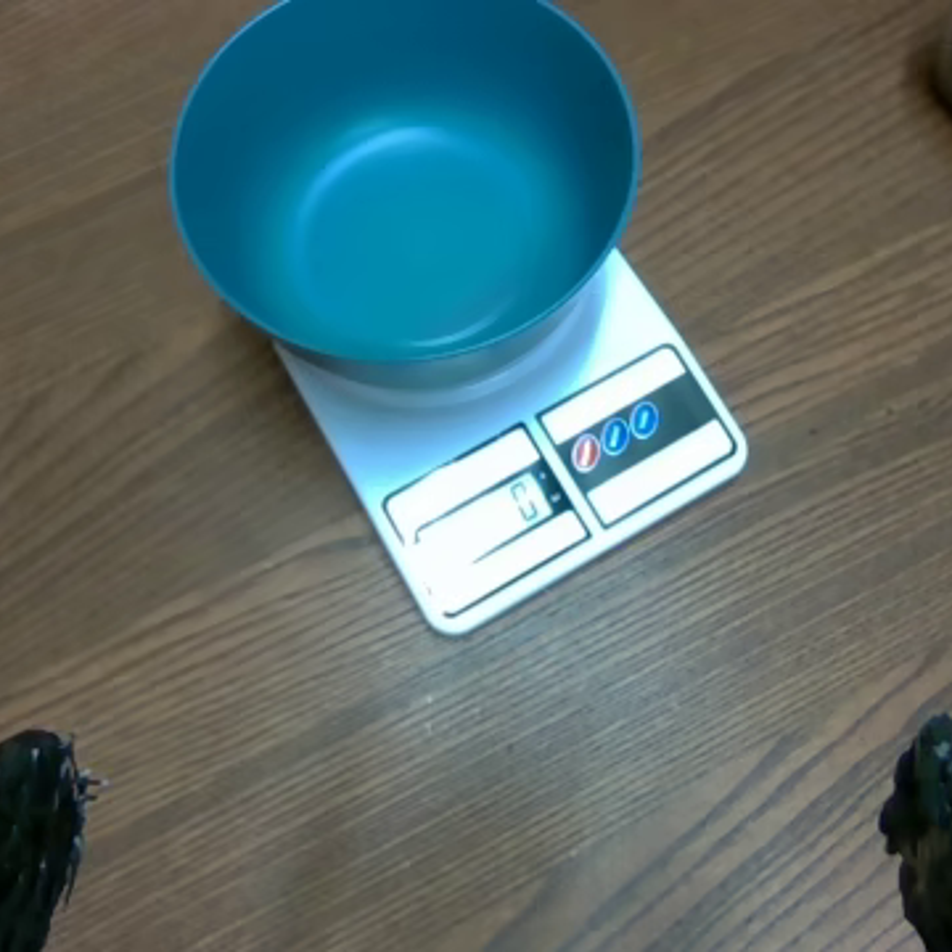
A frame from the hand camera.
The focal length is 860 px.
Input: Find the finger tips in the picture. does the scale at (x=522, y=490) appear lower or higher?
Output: higher
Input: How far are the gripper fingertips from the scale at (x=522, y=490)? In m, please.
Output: 0.256 meters
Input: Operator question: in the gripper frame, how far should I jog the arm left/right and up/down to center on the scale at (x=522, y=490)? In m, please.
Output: right by 0.010 meters; down by 0.086 meters
